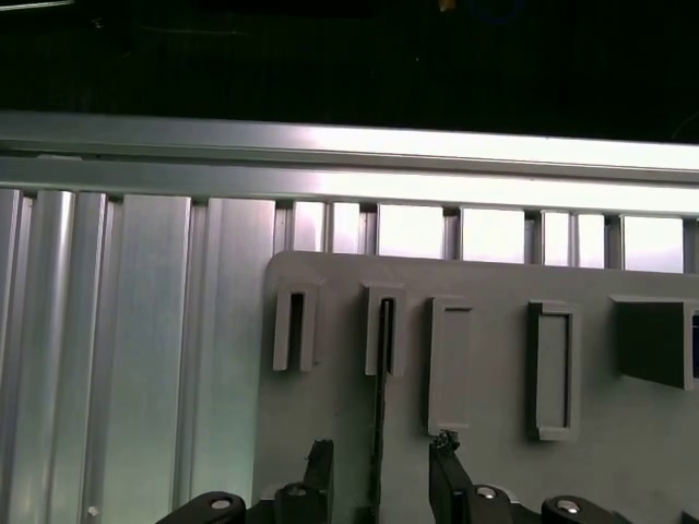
Q: What's the distance to the spot at pixel <492, 298> from the camera position?
A: 19.7 centimetres
Q: Estimate the distance between the camera and the ribbed aluminium table at <132, 329>.
A: 19.6 centimetres
Q: Camera distance of the spot at pixel <614, 269>?
A: 20.8 centimetres
